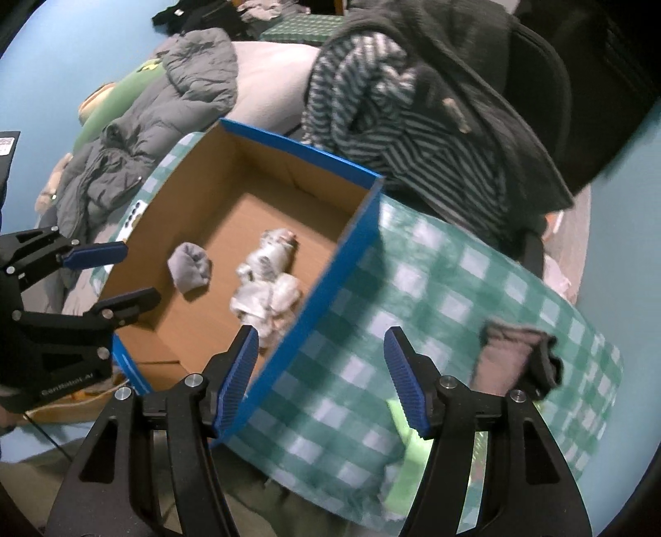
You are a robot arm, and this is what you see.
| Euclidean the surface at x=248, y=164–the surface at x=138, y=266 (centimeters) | 21.9 |
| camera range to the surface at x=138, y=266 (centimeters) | 27.6 |
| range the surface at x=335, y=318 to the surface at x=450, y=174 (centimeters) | 35.8 |
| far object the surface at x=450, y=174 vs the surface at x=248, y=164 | surface at x=450, y=174 |
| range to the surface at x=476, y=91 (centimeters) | 26.0 |
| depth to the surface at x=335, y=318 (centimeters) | 28.9 |
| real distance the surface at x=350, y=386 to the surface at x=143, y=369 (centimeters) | 24.4 |
